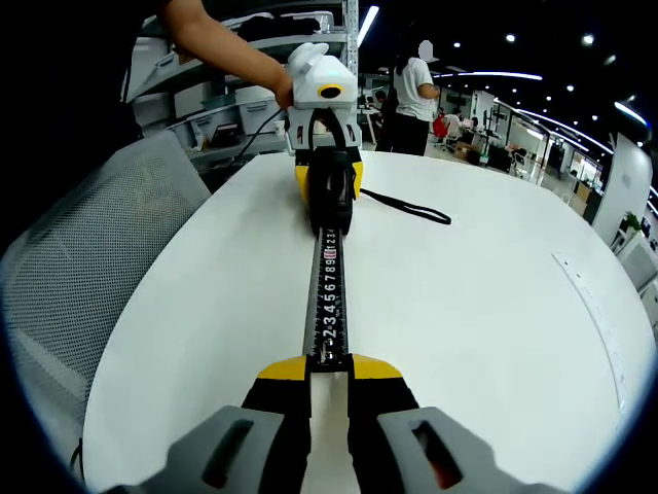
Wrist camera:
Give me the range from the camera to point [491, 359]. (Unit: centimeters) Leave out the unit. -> 12.1
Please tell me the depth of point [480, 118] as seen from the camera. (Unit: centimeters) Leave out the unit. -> 376.4
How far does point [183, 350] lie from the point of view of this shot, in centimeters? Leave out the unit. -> 12.8
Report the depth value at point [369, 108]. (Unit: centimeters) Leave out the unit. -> 350.0
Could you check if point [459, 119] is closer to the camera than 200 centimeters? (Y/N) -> N
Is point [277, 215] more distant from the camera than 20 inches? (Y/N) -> N
